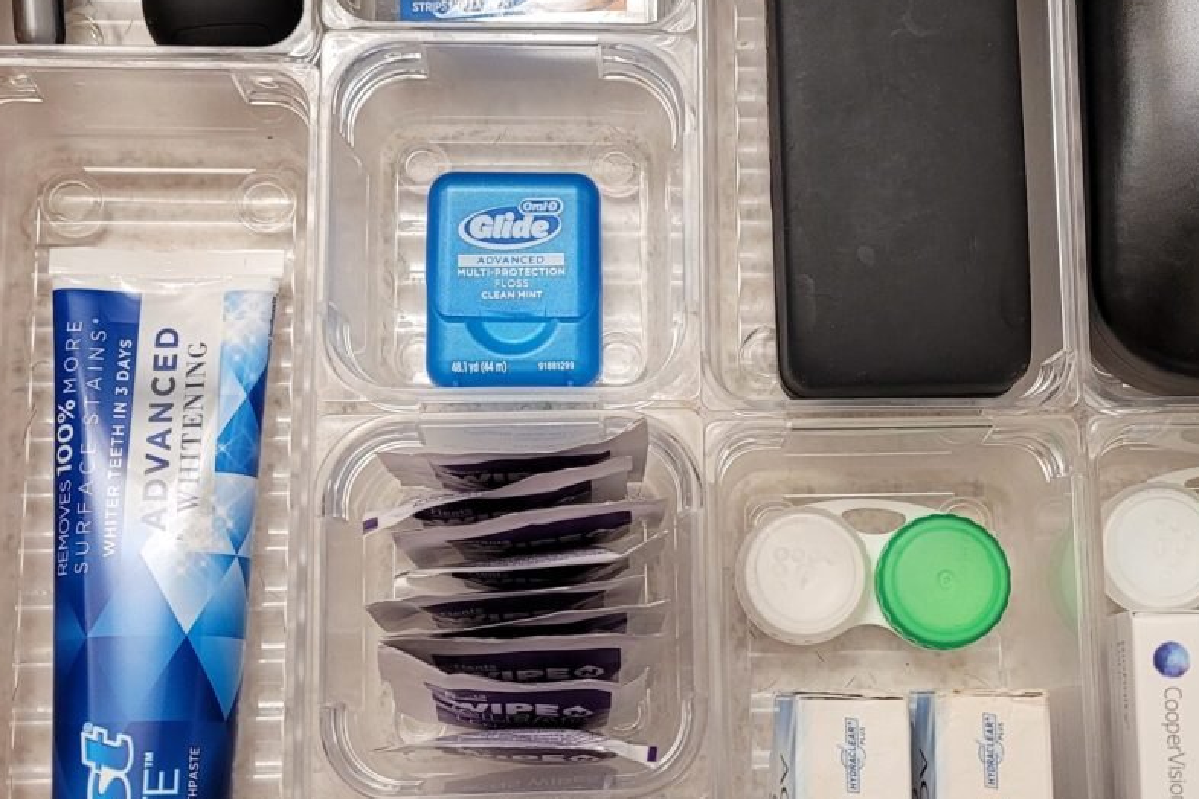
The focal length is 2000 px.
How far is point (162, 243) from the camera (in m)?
0.43
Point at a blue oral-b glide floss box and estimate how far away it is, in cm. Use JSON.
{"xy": [513, 279], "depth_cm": 42.6}
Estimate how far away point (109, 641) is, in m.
0.40
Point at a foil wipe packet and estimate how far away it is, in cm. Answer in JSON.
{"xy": [514, 532], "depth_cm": 39.9}
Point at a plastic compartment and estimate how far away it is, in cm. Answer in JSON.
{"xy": [366, 581], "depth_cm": 42.3}
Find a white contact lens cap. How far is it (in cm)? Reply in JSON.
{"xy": [804, 577], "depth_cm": 41.9}
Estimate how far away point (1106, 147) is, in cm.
40.5
